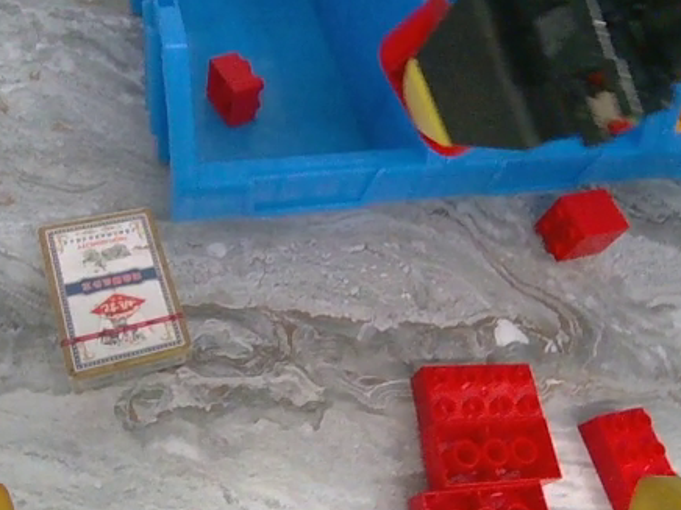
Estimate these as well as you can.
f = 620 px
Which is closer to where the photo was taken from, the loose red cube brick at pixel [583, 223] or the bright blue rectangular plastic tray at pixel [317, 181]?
the bright blue rectangular plastic tray
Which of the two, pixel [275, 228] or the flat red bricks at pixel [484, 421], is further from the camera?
pixel [275, 228]
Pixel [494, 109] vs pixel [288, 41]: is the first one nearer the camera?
yes
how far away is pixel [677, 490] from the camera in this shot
roughly 8.2 centimeters
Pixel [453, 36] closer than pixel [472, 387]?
yes
